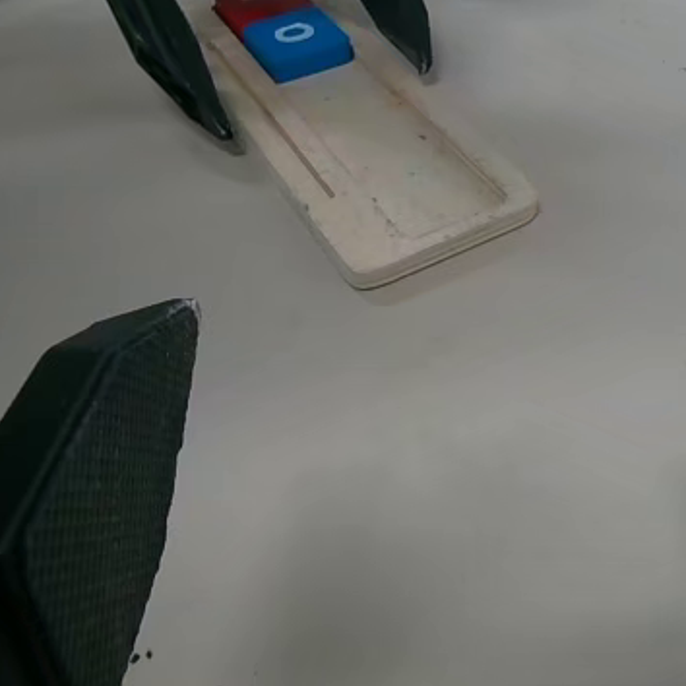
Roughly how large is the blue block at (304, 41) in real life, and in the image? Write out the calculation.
Real size ≈ 3.1 cm
Opposite edges: (256, 58), (341, 29)
Size in pixels = sqrt((341 - 256)^2 + (58 - 29)^2) = 90 px
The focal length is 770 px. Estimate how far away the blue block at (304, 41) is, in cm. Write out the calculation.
Distance = focal length * real size / size in pixels = 770 * 3.1 / 90 = 26.5 cm
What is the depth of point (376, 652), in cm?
13.0
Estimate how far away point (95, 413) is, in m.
0.07
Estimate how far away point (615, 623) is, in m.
0.13
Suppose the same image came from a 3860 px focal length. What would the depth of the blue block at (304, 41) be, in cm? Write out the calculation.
Distance = focal length * real size / size in pixels = 3860 * 3.1 / 90 = 133.0 cm
